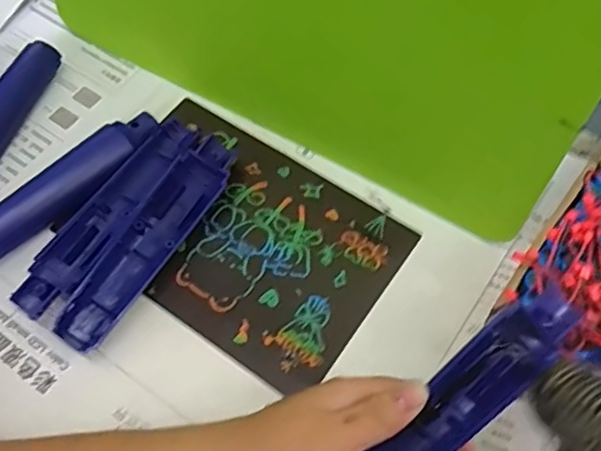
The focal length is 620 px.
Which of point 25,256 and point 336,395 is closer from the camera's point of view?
point 336,395

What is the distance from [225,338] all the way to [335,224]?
108 mm

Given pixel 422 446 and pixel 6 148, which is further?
pixel 6 148

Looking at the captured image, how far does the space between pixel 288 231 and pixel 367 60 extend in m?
0.26

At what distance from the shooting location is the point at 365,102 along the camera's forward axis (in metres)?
0.64

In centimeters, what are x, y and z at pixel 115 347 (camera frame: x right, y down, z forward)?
(-11.3, 7.5, 37.9)

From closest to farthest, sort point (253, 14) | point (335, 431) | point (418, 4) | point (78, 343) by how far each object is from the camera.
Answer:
point (335, 431) < point (78, 343) < point (253, 14) < point (418, 4)

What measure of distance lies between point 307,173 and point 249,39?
15.6 centimetres

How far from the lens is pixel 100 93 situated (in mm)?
477

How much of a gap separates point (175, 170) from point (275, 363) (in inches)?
5.84

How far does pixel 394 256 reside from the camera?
416mm

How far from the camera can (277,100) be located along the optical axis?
1.950ft

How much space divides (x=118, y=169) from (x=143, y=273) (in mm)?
83

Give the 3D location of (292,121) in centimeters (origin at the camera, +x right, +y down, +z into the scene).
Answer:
(-0.8, -10.4, 61.9)

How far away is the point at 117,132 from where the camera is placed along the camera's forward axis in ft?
1.47

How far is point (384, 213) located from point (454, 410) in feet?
0.50

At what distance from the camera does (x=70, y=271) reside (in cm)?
39.7

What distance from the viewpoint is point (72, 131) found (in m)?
0.46

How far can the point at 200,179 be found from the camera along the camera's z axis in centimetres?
43.3

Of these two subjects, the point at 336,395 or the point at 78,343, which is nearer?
the point at 336,395

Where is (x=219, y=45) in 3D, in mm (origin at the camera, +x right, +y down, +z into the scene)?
(-69, -151, 519)

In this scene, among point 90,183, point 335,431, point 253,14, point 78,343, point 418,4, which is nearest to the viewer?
point 335,431

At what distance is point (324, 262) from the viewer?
1.362 feet
